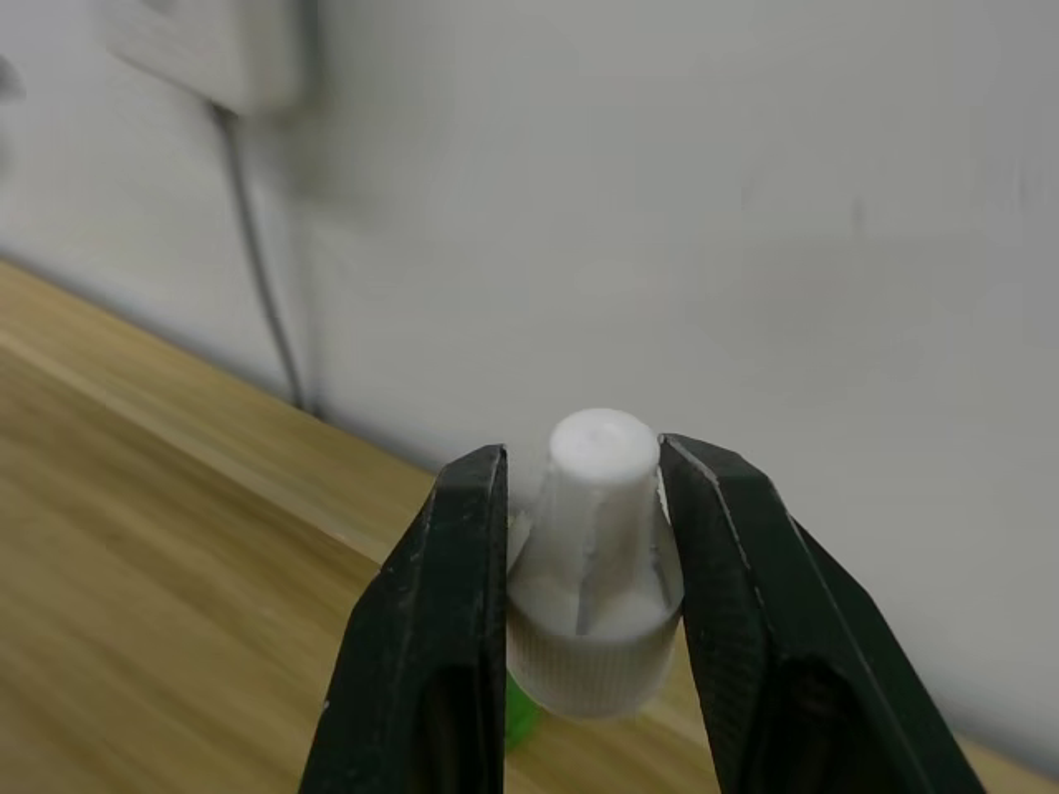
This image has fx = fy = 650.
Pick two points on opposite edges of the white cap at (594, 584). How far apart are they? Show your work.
Actual size ≈ 4.3 cm
Endpoints: (591, 717), (600, 410)
Size in the image = √((600 − 591)² + (717 − 410)²) = 307 px
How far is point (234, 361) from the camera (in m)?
0.400
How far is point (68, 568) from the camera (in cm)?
26.4
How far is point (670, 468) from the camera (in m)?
0.096
